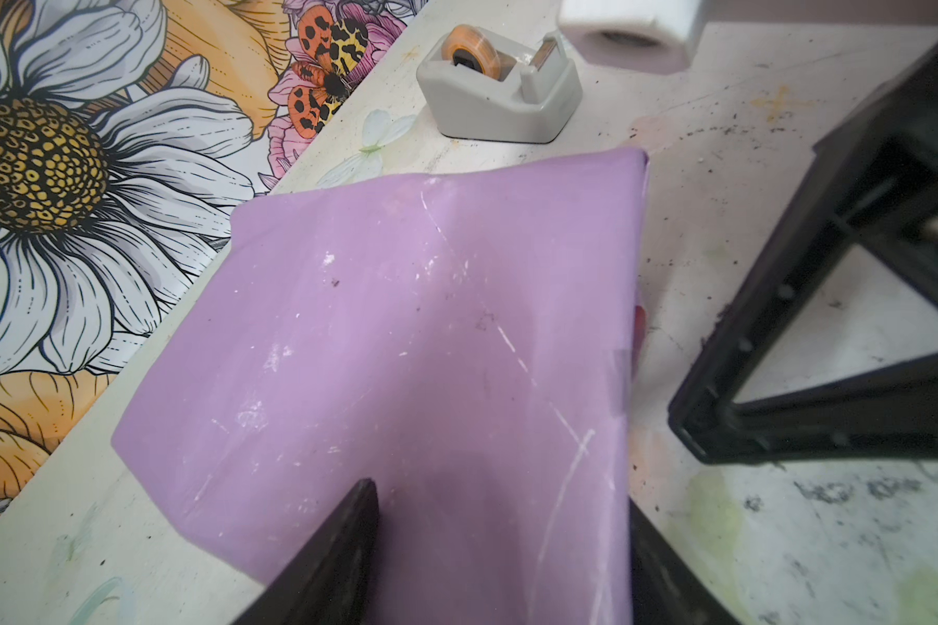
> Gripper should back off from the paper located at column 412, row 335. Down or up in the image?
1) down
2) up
1) down
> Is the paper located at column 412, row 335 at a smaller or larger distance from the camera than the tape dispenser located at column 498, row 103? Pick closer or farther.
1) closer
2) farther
1) closer
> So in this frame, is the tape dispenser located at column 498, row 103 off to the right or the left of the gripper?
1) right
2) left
1) right
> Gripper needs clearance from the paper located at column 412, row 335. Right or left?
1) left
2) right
2) right
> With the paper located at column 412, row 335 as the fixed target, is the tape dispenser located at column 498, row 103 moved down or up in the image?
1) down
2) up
1) down
